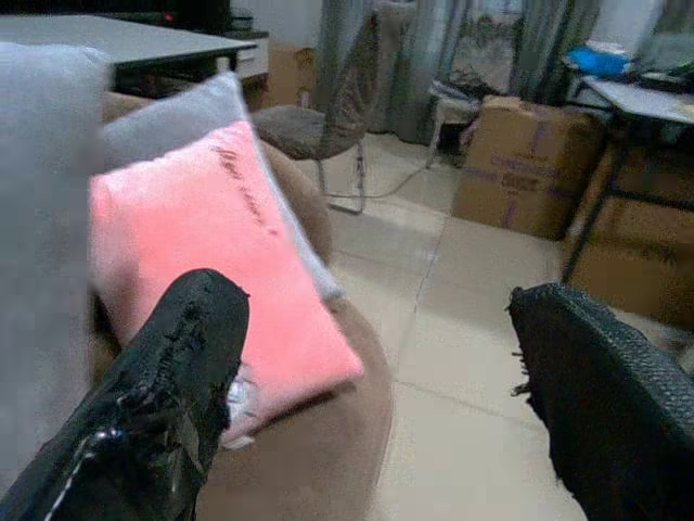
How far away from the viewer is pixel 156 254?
0.52 meters

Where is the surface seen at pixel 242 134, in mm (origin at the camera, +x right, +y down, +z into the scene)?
(-145, -177, 632)

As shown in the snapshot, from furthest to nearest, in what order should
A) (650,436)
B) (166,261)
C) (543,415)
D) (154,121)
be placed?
(154,121), (166,261), (543,415), (650,436)

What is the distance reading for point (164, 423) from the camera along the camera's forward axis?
62 mm

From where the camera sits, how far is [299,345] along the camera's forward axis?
56.5 centimetres

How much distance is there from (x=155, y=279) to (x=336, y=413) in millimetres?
313

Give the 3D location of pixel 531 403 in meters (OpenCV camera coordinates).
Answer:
(0.040, 0.031, 0.093)

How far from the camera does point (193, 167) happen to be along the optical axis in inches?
22.34

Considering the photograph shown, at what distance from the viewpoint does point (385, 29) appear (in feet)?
4.37

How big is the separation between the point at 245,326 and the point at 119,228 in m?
0.48

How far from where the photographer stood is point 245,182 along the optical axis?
59.1 centimetres

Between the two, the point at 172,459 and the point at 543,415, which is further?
the point at 543,415

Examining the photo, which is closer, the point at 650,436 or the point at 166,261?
the point at 650,436

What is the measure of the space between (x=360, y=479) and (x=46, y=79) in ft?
1.81

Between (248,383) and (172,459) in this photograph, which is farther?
(248,383)

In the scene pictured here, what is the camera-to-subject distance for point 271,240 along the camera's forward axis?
0.59m

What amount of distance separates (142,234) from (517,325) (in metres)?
0.50

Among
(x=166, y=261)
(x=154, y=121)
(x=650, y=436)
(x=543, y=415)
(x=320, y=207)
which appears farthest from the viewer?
(x=320, y=207)

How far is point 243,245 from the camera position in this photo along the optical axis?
55.7 cm

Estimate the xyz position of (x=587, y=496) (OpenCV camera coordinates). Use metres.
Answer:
(0.041, 0.040, 0.074)

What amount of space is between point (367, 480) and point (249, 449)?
0.536 feet

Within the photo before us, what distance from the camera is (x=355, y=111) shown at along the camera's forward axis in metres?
1.51

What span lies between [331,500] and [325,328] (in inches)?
8.32
